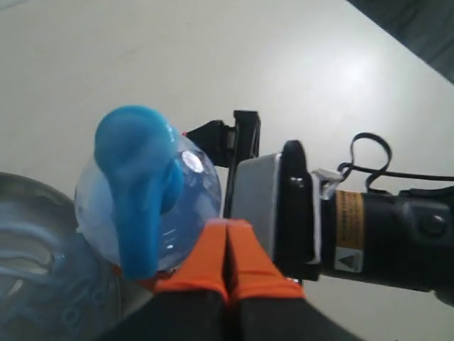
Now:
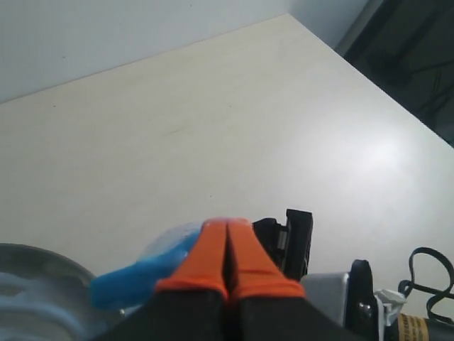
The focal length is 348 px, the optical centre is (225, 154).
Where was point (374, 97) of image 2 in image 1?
[337, 7]
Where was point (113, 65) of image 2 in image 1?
out of view
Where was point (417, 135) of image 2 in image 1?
[378, 44]
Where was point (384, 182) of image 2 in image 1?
[344, 91]
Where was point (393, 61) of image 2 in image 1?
out of view
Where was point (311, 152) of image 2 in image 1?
[272, 67]
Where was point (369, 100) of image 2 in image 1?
[331, 10]
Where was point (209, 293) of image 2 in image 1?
on the gripper
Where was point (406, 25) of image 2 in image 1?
out of view
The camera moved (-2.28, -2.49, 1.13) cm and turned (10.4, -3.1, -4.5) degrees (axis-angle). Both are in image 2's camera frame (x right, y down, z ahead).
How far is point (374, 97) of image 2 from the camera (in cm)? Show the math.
Same point in image 1: (337, 7)
Lens distortion: small
Corrected for the turn = (337, 7) rotated by (-10.4, 3.1, 4.5) degrees = (360, 84)
Shift in x = 360 - 374 = -14 px
Pixels from centre = 360 - 225 = 135 px
Depth = (focal length · move right - pixels from centre · move ahead) / shift = (348 · (-2.28) - 135 · 1.13) / (-14) = (-793.44 - 152.55) / (-14) = -945.99 / (-14) = 67.6 cm
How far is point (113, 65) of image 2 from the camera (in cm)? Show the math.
Same point in image 1: out of view, so can't triangulate
Estimated depth ≈ 52.9 cm
